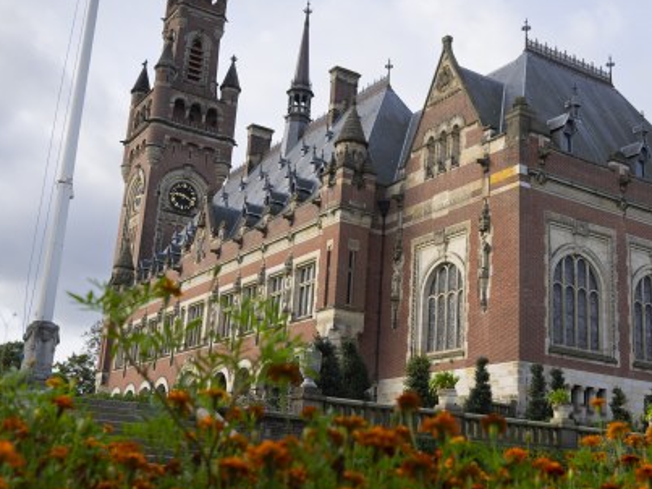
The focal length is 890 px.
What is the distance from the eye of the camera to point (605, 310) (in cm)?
3383

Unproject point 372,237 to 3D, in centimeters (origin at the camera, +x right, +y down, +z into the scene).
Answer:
(206, -32, 3893)

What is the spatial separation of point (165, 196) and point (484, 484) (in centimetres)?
5805

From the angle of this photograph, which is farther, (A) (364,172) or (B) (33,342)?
(A) (364,172)

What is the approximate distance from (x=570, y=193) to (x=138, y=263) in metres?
34.8

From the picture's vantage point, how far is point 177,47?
6547cm

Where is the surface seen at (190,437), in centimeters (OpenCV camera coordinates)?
(-90, 130, 617)

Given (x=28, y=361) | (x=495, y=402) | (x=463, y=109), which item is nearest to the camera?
(x=28, y=361)

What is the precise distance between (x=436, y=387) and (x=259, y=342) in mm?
22848

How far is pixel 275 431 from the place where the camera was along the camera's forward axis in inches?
723

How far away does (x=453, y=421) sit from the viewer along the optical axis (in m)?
6.25

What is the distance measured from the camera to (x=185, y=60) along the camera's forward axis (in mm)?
65660

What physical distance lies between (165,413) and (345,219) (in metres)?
31.4

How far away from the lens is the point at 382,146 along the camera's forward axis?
43483mm

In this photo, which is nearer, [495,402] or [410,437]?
[410,437]

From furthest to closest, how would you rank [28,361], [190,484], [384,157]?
[384,157]
[28,361]
[190,484]

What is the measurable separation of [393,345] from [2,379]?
3012 centimetres

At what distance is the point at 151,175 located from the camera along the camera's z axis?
62.6m

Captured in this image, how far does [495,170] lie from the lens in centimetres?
3369

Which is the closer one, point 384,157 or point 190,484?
point 190,484

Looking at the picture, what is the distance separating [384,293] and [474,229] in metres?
5.82

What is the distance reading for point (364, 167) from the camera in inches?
1553

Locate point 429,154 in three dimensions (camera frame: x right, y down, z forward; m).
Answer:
(4.43, -3.84, 37.92)
